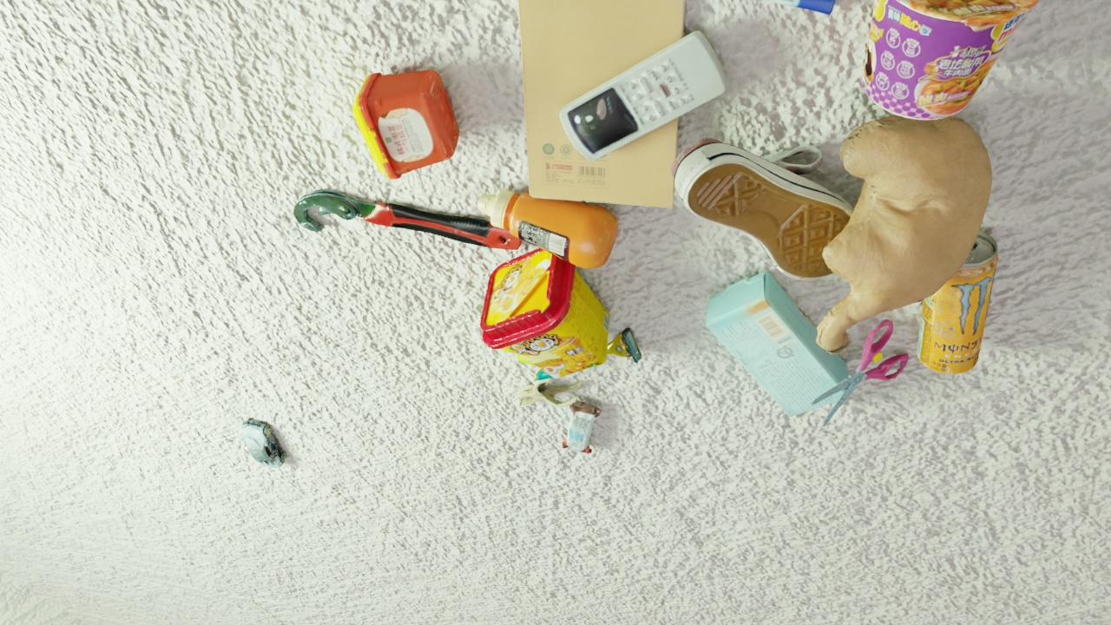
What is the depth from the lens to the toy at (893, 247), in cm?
69.5
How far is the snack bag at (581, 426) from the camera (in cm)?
107.1
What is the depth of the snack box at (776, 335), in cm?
87.5
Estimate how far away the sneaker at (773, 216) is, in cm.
73.5
